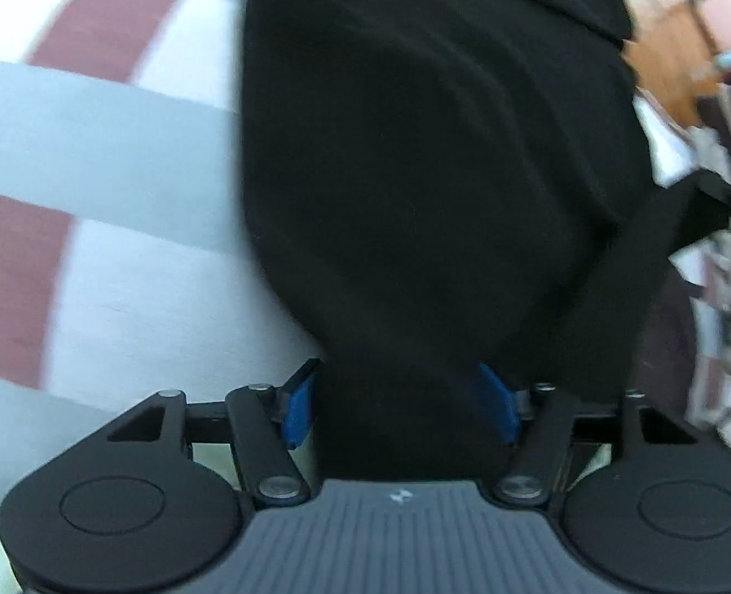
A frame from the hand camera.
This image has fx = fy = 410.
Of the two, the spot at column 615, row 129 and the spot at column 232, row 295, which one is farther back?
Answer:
the spot at column 615, row 129
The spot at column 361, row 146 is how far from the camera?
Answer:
about 178 millimeters
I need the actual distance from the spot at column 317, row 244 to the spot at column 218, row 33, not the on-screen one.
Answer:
about 123 millimeters
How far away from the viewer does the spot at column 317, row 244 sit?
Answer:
about 167 millimeters
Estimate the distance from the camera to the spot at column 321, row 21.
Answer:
about 176 millimeters
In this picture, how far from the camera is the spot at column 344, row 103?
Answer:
about 177 millimeters
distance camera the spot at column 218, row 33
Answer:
about 164 millimeters
